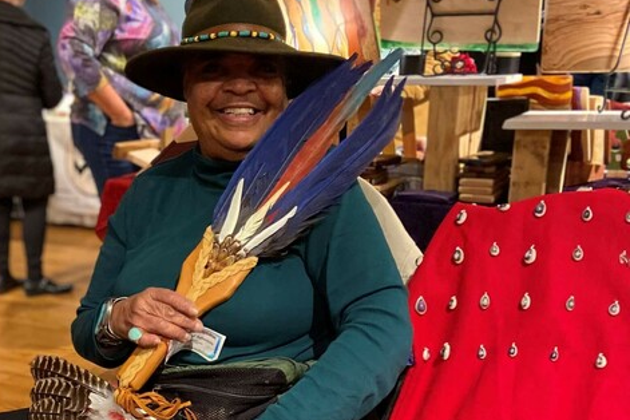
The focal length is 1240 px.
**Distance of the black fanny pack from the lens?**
~1.81m

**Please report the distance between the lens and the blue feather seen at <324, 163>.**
~1.83m

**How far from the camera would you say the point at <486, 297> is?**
~1.95m

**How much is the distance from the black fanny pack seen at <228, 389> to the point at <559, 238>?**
~0.58m

